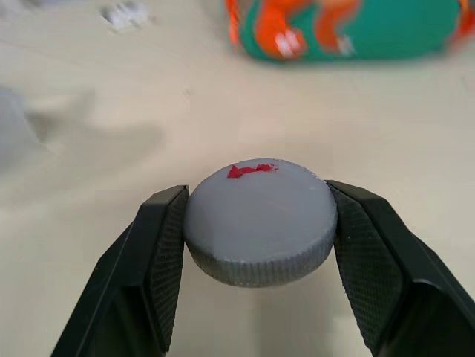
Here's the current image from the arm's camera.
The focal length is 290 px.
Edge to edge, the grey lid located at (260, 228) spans 0.043 meters.
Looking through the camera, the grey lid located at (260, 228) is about 0.080 meters away.
